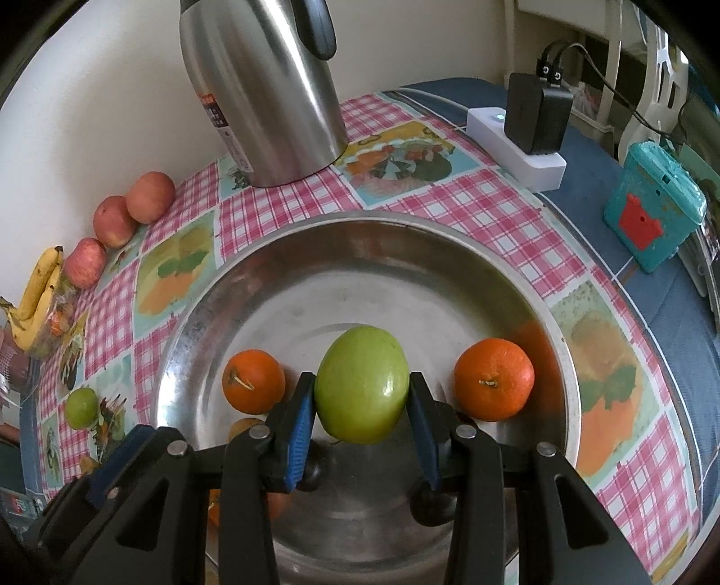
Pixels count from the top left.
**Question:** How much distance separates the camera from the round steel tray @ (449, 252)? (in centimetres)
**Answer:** 14.4 cm

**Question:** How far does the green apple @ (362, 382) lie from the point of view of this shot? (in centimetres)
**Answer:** 10.1 cm

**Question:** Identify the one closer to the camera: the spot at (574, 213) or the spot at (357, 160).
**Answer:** The spot at (574, 213)

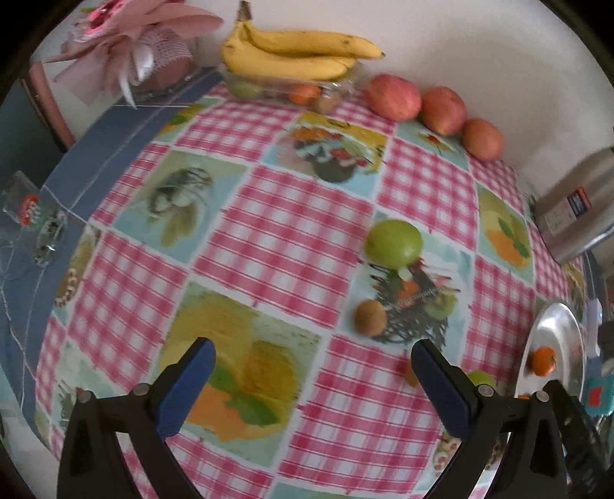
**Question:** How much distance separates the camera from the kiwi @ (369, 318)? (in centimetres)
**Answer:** 15.7 cm

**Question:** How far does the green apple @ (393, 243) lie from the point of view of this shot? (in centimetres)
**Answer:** 16.6 cm

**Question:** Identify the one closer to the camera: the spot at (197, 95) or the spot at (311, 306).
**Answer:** The spot at (311, 306)

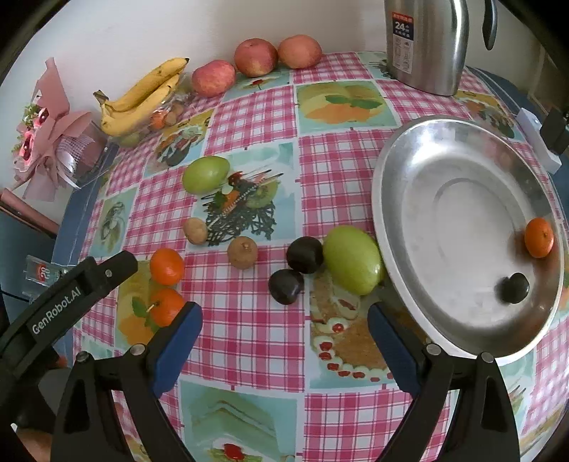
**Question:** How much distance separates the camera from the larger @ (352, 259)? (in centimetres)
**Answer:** 13.4 cm

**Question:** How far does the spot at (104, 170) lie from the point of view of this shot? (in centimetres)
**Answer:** 36.0 cm

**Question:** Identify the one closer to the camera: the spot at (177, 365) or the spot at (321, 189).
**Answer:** The spot at (177, 365)

